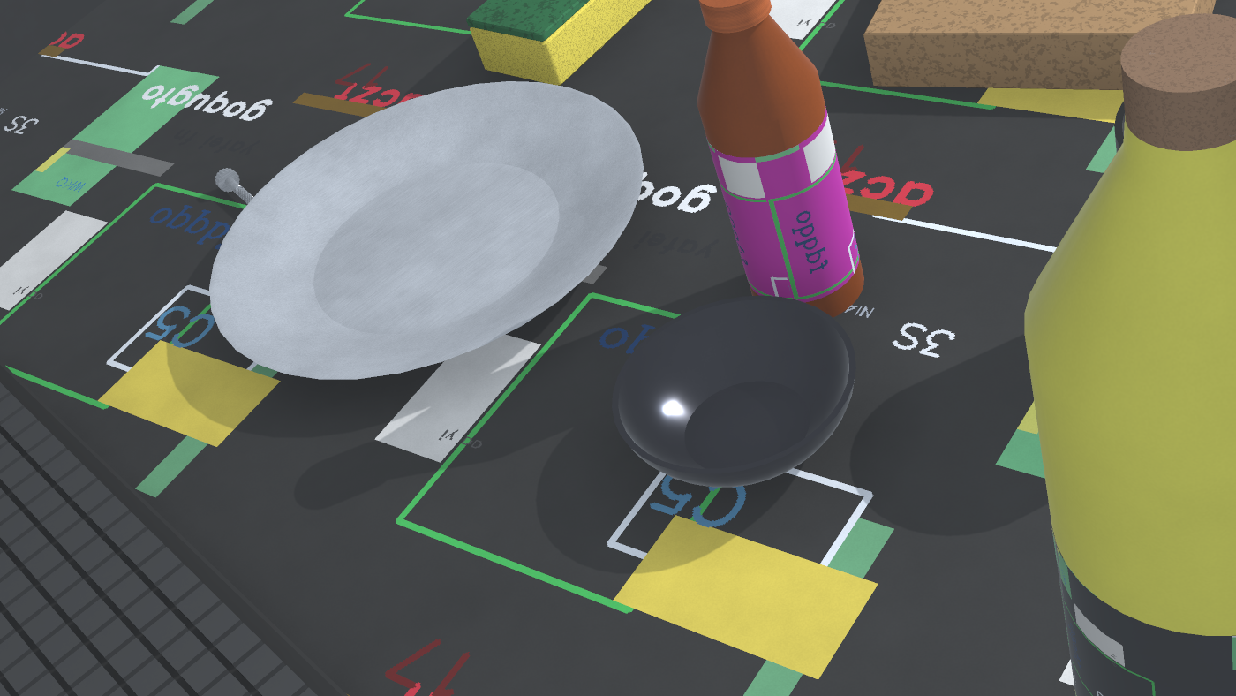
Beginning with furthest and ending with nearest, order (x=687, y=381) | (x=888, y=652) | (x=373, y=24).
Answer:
1. (x=373, y=24)
2. (x=687, y=381)
3. (x=888, y=652)

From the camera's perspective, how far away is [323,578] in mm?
753

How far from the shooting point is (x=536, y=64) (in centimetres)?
100.8

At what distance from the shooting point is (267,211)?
0.961m

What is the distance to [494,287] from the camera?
0.873 metres

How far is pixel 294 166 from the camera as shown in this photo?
983 mm

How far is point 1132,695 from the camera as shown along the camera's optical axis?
18.29 inches

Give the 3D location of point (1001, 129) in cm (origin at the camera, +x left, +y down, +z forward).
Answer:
(-20.5, -11.7, 86.0)

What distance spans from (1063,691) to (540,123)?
1.611 ft

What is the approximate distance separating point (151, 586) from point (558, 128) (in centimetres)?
36.0

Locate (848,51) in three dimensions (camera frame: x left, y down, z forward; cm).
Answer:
(-13.7, -17.6, 95.3)

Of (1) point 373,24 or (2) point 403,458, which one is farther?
(1) point 373,24

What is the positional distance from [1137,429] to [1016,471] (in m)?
0.309

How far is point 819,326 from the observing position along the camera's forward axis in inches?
29.24

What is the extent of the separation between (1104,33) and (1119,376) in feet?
1.644

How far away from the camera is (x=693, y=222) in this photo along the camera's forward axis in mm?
874

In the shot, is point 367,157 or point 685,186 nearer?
point 685,186
